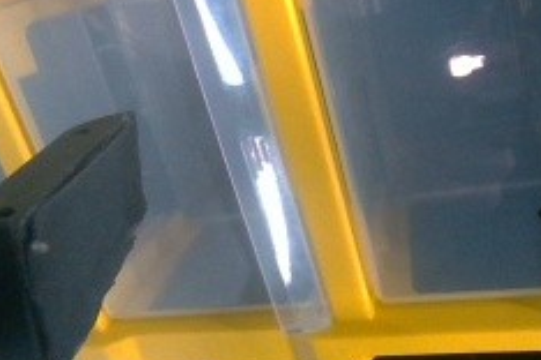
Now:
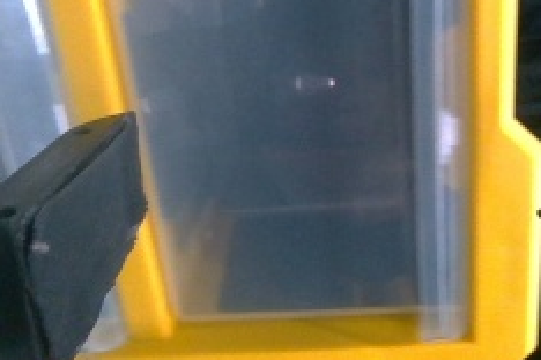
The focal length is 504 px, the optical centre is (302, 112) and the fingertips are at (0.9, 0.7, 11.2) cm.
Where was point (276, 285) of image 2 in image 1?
[476, 264]
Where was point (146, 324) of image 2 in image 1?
[350, 306]
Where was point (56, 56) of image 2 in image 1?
[255, 52]
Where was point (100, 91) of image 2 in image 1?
[296, 80]
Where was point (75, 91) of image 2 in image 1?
[273, 83]
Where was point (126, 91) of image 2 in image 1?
[318, 78]
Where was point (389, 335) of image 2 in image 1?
out of view
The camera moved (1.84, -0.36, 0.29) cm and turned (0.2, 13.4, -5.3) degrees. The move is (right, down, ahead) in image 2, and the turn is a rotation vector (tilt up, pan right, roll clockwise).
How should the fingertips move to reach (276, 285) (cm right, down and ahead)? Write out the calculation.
Same point in image 1: (476, 264)
Lens distortion: small
With the camera's turn undone = (476, 264) rotated by (-0.2, -13.4, 5.3) degrees = (338, 268)
Parallax in x = 338 − 276 = 62 px
Pixels from centre = 338 − 302 = 36 px
Depth = (focal length × move right − pixels from centre × move ahead) / parallax = (504 × 1.84 − 36 × 0.29) / 62 = (927.36 − 10.44) / 62 = 916.92 / 62 = 14.8 cm
Right of the camera = (x − centre x) × depth / focal length = (276 − 302) × 14.8 / 504 = -0.8 cm
Down from the camera = (y − centre y) × depth / focal length = (285 − 112) × 14.8 / 504 = 5.1 cm
From the fingertips = (right, down, depth) − fingertips = (-0.8, 5.1, 14.8) − (0.9, 0.7, 11.2) = (-1.7, 4.4, 3.6) cm
Is that point where the fingertips would close? no
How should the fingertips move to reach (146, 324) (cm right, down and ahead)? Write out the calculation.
Same point in image 1: (350, 306)
Lens distortion: small
With the camera's turn undone = (350, 306) rotated by (-0.2, -13.4, 5.3) degrees = (213, 308)
Parallax in x = 213 − 146 = 67 px
Pixels from centre = 213 − 302 = -89 px
Depth = (focal length × move right − pixels from centre × move ahead) / parallax = (504 × 1.84 − (-89) × 0.29) / 67 = (927.36 − (-25.81)) / 67 = 953.17 / 67 = 14.2 cm
Right of the camera = (x − centre x) × depth / focal length = (146 − 302) × 14.2 / 504 = -4.4 cm
Down from the camera = (y − centre y) × depth / focal length = (324 − 112) × 14.2 / 504 = 6.0 cm
From the fingertips = (right, down, depth) − fingertips = (-4.4, 6.0, 14.2) − (0.9, 0.7, 11.2) = (-5.3, 5.3, 3.0) cm
Is that point where the fingertips would close? no
